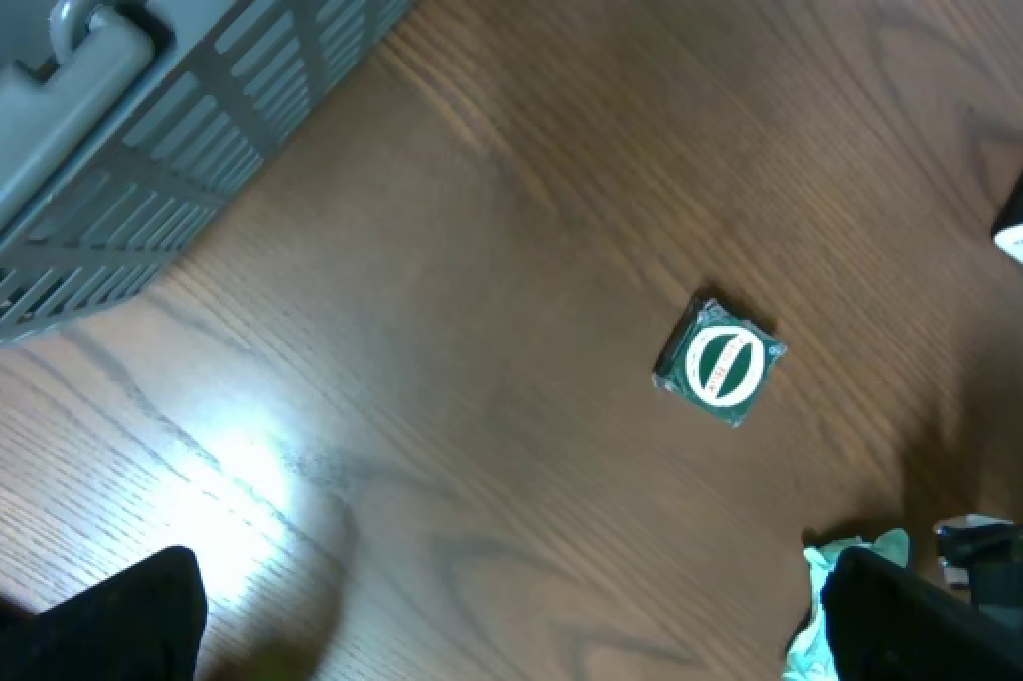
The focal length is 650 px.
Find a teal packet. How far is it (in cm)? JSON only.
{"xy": [718, 358], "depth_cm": 41.2}
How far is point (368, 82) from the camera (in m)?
0.383
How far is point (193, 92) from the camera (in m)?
0.181
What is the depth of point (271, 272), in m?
0.383
